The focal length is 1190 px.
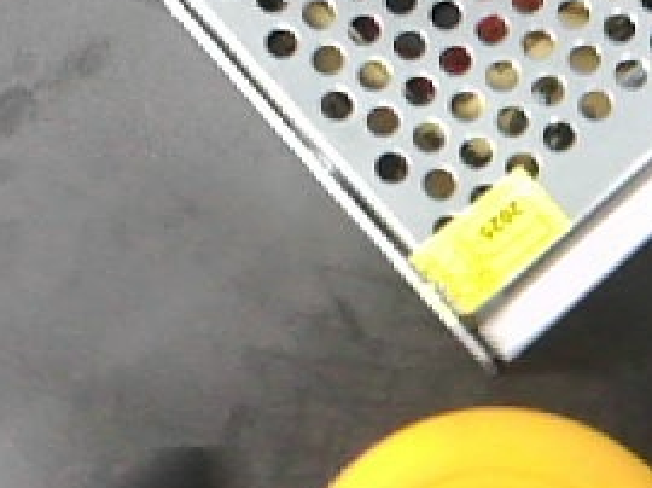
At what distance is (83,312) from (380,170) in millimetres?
64

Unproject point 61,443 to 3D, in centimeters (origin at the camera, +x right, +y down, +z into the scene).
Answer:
(-4.1, 3.1, 19.6)

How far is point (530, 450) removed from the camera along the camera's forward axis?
0.364 ft

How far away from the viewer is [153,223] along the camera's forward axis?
202 mm

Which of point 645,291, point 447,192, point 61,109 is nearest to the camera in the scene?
point 447,192

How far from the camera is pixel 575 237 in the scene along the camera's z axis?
0.164 m

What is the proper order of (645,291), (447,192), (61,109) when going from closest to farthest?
(447,192), (645,291), (61,109)

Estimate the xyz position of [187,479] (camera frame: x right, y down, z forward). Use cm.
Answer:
(-1.2, 2.1, 10.8)

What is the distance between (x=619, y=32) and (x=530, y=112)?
18 mm

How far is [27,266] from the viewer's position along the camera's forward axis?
0.203 m

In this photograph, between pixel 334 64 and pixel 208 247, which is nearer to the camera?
pixel 334 64

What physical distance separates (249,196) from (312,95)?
43 millimetres

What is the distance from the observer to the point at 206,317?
19.7 cm

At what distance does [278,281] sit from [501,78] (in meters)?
0.056

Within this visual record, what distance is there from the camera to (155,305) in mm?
199

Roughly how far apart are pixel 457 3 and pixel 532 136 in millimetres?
21

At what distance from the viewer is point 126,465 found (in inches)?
7.65

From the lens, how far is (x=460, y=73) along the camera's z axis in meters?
0.161

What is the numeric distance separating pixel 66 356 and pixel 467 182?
7.8 cm

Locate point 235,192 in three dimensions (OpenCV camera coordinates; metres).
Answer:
(-0.015, -0.009, 0.201)

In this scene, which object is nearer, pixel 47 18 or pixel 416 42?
pixel 416 42

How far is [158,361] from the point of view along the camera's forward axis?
0.197m
